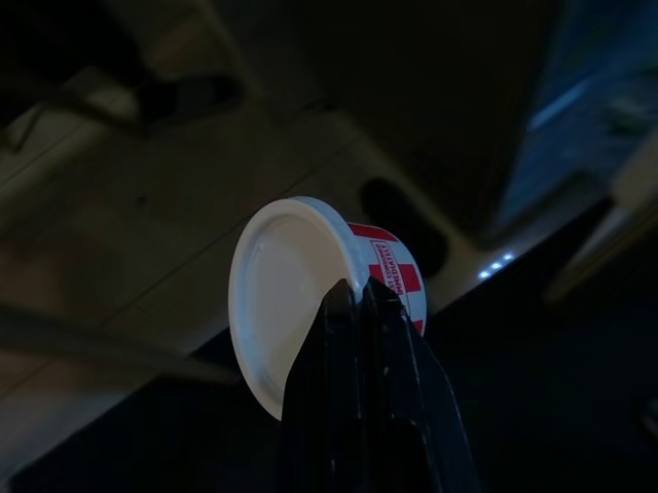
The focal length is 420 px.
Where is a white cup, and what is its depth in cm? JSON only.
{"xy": [308, 287], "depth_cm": 14.2}
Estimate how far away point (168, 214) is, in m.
0.844
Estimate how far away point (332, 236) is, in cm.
12.1
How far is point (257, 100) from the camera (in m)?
0.867
